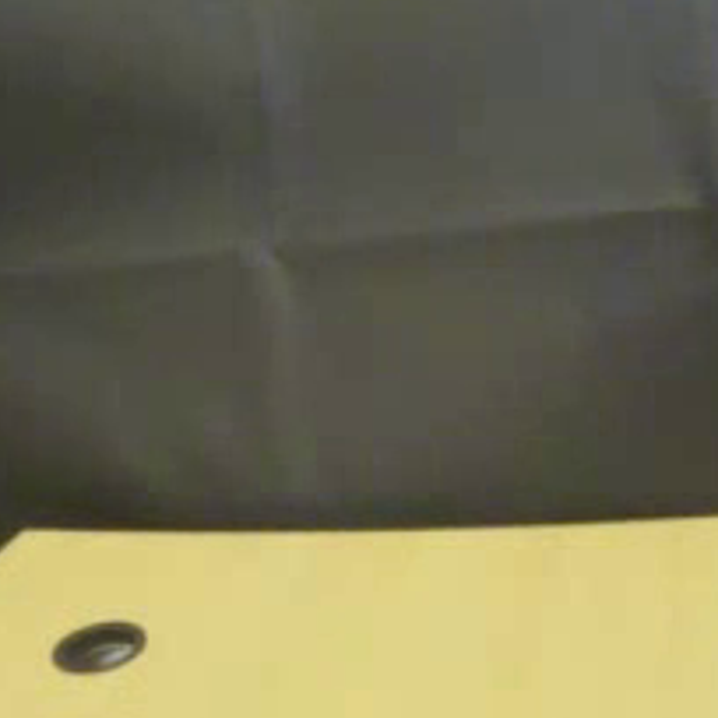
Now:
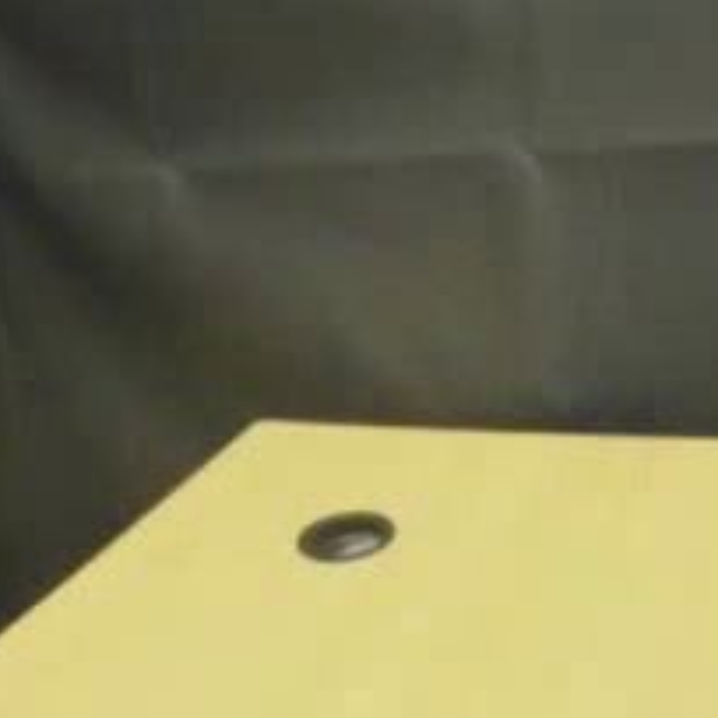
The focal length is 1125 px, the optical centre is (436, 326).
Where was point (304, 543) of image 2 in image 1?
[60, 655]
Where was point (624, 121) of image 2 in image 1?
[355, 213]
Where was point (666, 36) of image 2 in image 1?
[392, 126]
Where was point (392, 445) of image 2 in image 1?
[151, 550]
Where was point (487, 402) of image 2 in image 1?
[245, 500]
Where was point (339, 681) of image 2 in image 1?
out of view
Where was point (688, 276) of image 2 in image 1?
[429, 365]
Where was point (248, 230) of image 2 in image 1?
[1, 336]
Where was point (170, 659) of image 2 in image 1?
out of view
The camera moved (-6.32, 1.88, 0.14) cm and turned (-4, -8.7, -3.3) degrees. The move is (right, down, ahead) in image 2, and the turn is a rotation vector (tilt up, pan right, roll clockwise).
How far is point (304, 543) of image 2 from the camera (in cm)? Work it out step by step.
Match in image 1: (60, 655)
Lens distortion: too large to triangulate
Depth ≈ 73.8 cm
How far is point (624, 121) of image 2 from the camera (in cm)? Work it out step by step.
Match in image 1: (355, 213)
Lens distortion: too large to triangulate
Depth ≈ 76.2 cm
